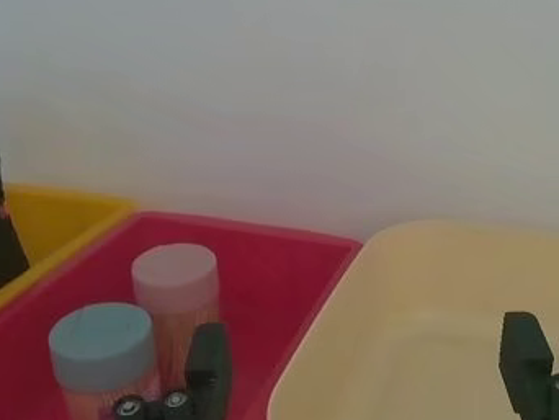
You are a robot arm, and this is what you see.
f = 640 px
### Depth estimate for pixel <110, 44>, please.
Somewhere near 51.2 cm.

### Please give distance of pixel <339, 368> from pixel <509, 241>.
The distance is about 15.4 cm.

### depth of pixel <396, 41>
That's 43.5 cm.

